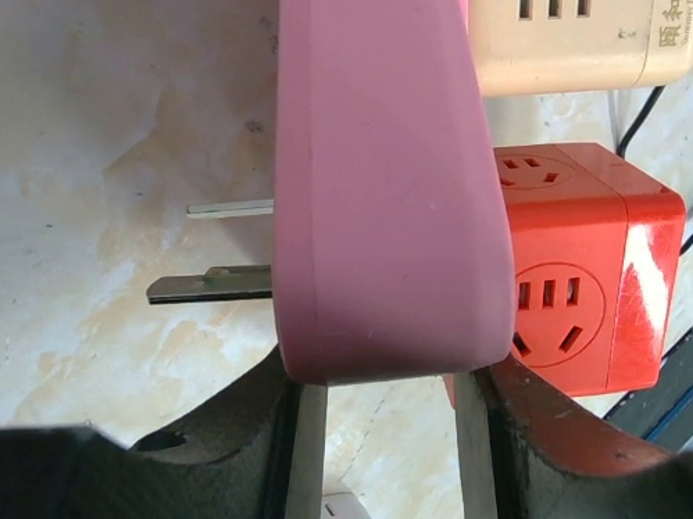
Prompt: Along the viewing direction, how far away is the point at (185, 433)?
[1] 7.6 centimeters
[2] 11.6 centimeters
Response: [1]

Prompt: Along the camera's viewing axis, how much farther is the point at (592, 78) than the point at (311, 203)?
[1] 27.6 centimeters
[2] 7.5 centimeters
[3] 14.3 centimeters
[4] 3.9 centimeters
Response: [4]

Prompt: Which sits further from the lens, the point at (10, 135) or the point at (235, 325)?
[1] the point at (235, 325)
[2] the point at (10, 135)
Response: [1]

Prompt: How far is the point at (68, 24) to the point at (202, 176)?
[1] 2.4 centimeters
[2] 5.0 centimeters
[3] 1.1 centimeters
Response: [2]

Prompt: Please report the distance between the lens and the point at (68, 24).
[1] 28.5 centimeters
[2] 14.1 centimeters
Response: [2]

